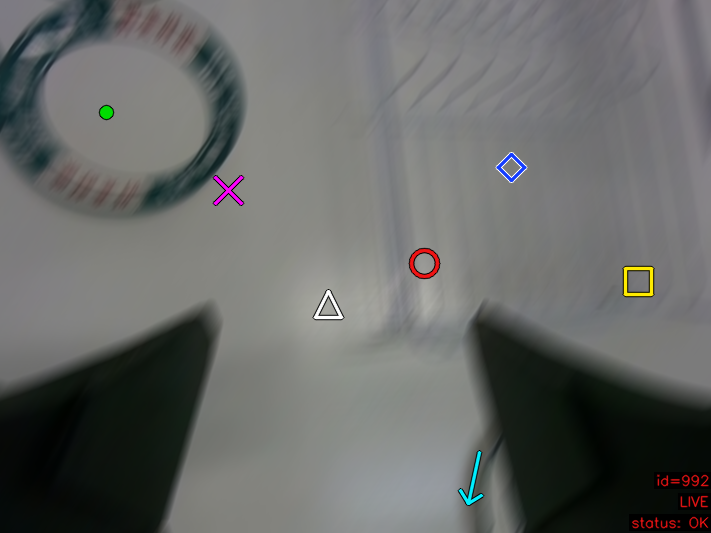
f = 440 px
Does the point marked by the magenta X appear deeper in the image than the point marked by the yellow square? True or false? false
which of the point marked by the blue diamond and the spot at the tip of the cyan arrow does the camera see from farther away the point marked by the blue diamond
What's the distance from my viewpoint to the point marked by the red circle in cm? 41.0 cm
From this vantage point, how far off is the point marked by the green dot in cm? 35.4 cm
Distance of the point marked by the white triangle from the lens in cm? 38.1 cm
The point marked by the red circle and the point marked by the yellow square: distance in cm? 24.8 cm
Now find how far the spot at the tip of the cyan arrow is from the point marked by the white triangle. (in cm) 21.9 cm
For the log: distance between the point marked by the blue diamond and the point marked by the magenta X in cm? 28.4 cm
